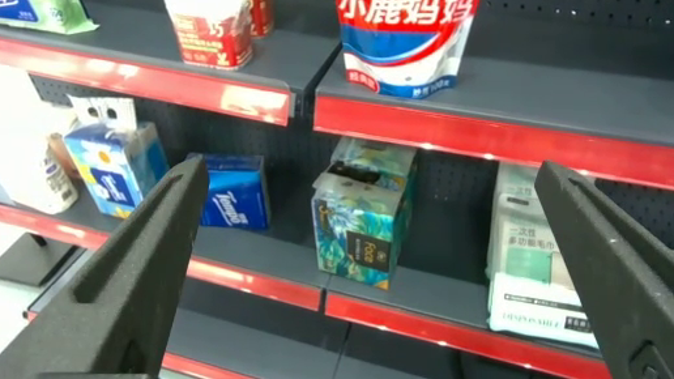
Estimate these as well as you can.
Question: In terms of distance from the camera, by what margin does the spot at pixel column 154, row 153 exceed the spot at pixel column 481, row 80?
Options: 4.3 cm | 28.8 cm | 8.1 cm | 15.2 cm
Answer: 28.8 cm

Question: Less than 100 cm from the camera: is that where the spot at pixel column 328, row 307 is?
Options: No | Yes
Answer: Yes

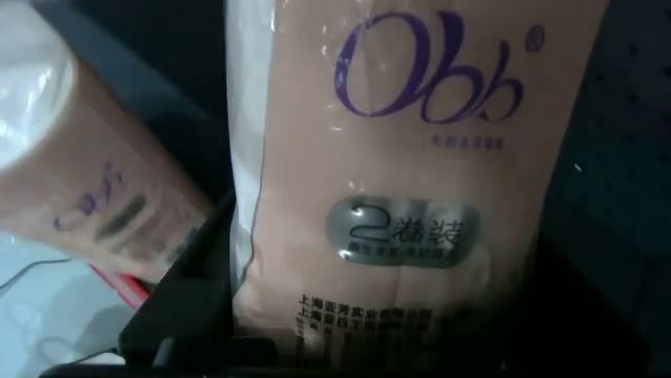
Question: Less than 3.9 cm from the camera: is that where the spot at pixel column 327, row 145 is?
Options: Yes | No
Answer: No

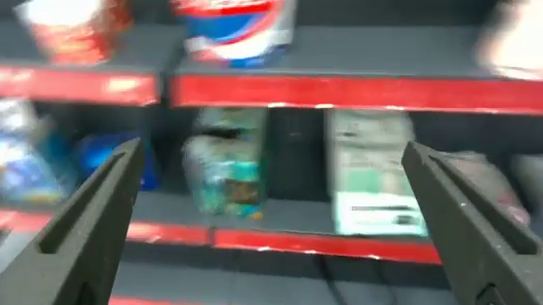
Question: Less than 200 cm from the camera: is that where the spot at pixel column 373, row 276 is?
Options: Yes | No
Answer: Yes

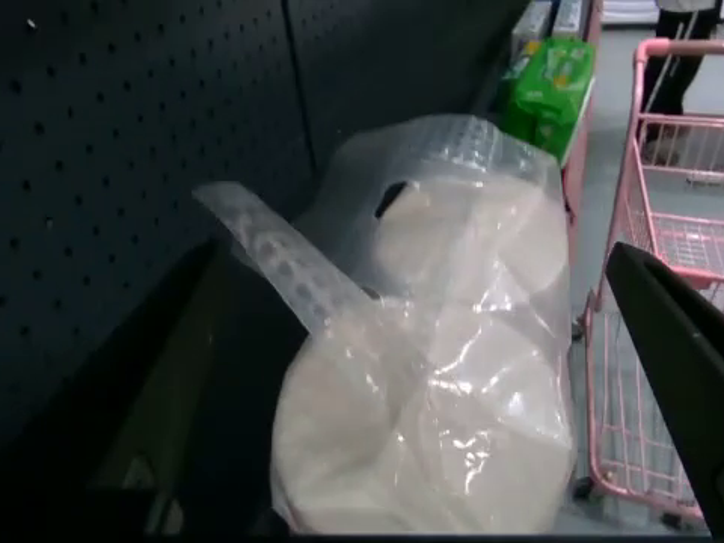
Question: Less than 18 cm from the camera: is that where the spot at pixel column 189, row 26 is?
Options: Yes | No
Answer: No

